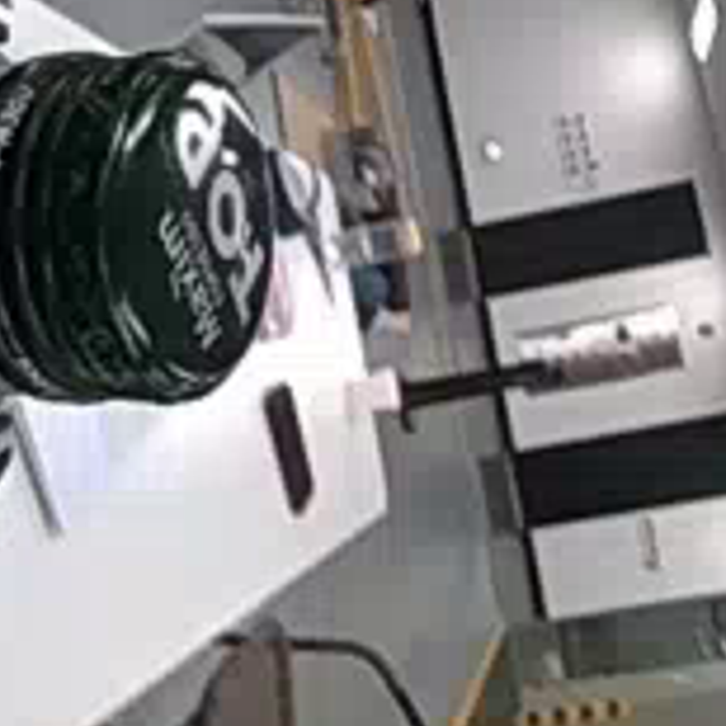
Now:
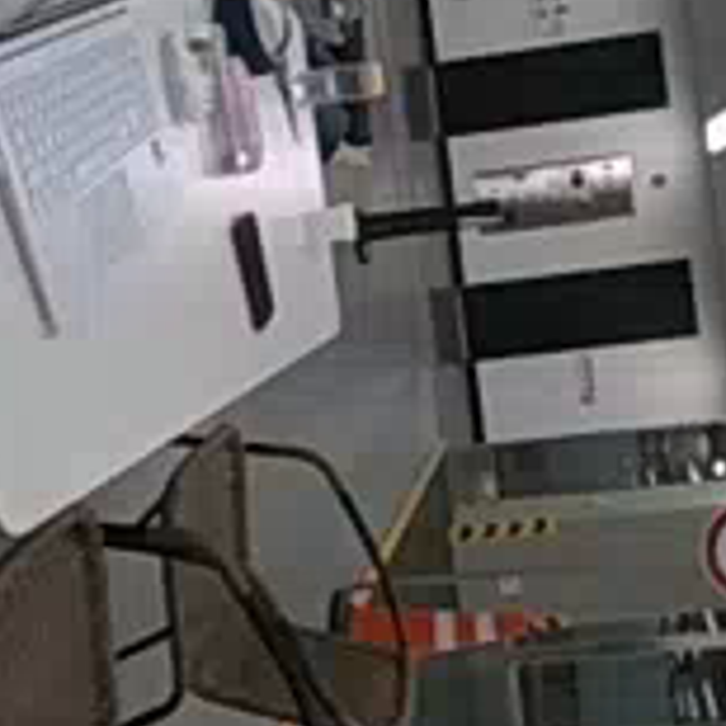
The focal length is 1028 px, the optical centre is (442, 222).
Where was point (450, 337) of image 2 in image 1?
[503, 506]
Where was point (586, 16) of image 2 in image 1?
[619, 170]
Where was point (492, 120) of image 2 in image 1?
[531, 278]
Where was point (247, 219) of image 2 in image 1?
[281, 390]
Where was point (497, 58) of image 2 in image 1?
[533, 217]
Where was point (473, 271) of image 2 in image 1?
[523, 434]
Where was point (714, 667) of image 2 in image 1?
out of view
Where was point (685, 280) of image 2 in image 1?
out of view
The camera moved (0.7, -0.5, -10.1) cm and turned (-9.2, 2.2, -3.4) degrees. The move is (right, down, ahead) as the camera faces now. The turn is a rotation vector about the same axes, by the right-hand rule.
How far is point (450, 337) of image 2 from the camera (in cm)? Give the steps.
Same point in image 1: (503, 506)
Lens distortion: small
With the camera's turn undone = (503, 506) rotated by (9.2, -2.2, 3.4) degrees = (451, 336)
Shift in x = 451 - 450 = 1 px, too small to triangulate
Depth ≈ 855.8 cm
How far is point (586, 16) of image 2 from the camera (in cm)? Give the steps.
Same point in image 1: (619, 170)
Lens distortion: small
With the camera's turn undone = (619, 170) rotated by (9.2, -2.2, 3.4) degrees = (590, 12)
Shift in x = 590 - 586 = 4 px, too small to triangulate
Depth ≈ 826.9 cm
